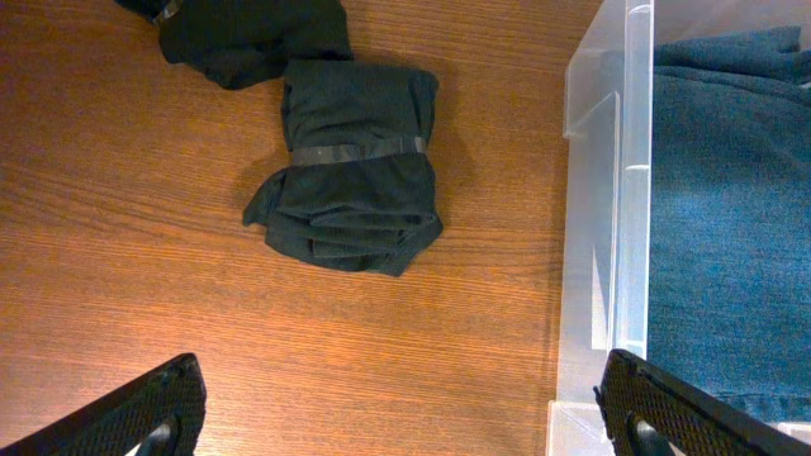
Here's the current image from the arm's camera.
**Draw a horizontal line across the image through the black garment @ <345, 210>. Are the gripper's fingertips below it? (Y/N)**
Y

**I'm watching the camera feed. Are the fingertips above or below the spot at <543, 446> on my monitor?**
above

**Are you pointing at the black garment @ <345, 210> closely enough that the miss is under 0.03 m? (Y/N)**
N

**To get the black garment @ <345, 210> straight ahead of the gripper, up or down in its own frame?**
down

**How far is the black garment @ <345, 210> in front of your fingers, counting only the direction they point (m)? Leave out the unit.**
0.193

